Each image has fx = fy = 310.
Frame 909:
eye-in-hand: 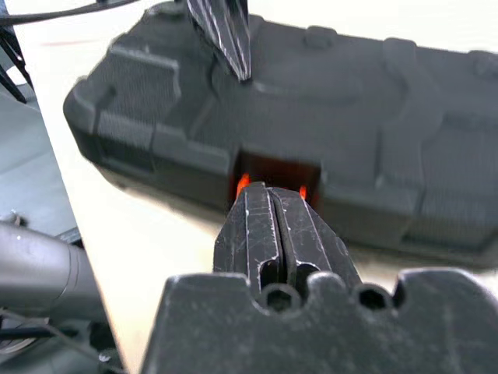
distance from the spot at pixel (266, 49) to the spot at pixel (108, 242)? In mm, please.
Approx. 143mm
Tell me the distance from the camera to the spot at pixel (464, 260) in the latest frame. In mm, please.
Approx. 128mm
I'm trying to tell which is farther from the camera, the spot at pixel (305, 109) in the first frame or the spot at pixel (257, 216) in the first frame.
The spot at pixel (305, 109) in the first frame
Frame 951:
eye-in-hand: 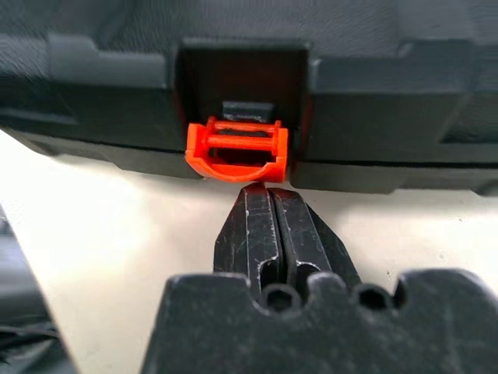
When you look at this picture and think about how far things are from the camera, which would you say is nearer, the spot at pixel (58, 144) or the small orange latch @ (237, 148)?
The small orange latch @ (237, 148)
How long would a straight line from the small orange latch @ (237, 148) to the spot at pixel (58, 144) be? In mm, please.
Approx. 77mm
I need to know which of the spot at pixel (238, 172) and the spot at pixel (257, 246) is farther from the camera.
The spot at pixel (238, 172)
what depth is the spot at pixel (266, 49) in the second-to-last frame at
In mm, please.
Approx. 184mm
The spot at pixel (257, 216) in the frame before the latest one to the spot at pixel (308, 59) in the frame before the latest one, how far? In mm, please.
Approx. 137mm
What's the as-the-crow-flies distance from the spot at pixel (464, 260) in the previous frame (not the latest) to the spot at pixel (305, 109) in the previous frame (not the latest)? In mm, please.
Approx. 95mm
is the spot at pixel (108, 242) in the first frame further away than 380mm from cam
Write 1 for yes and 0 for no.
0
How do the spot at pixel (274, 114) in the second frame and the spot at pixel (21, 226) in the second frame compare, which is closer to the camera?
The spot at pixel (274, 114) in the second frame
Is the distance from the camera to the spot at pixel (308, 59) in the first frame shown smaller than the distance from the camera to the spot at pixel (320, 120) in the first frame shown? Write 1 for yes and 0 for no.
0
